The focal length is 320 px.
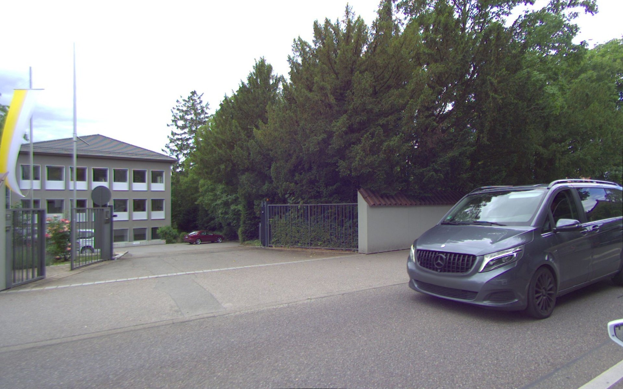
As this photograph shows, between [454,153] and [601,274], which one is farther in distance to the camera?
[454,153]

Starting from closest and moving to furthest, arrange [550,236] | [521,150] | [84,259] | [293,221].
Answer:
1. [550,236]
2. [84,259]
3. [293,221]
4. [521,150]

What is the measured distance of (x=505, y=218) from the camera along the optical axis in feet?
17.6

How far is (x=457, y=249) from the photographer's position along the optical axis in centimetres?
525

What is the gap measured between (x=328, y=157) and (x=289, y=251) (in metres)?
3.15

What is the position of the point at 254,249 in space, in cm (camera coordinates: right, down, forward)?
(-204, 174, 1106)

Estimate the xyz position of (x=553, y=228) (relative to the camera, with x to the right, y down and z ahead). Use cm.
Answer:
(354, 44, 472)

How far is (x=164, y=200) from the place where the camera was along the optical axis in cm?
4186

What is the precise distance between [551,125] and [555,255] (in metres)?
19.7

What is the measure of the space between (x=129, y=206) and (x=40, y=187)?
869 centimetres

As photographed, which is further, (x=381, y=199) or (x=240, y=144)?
(x=240, y=144)

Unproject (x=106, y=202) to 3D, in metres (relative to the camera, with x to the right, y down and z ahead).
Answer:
(-6.71, 0.19, 10.35)

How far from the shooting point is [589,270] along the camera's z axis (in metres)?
5.09

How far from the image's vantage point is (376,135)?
9.77 m

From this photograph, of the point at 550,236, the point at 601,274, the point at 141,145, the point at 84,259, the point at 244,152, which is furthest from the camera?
the point at 141,145

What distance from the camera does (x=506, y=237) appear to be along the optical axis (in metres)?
4.67

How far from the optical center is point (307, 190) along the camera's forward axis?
11.9 meters

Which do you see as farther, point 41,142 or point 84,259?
point 41,142

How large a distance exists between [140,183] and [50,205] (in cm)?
1075

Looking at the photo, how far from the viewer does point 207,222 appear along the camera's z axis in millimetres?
55223

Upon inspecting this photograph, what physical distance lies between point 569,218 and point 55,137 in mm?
48611

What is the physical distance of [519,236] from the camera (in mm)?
4624

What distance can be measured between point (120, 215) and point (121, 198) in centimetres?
422
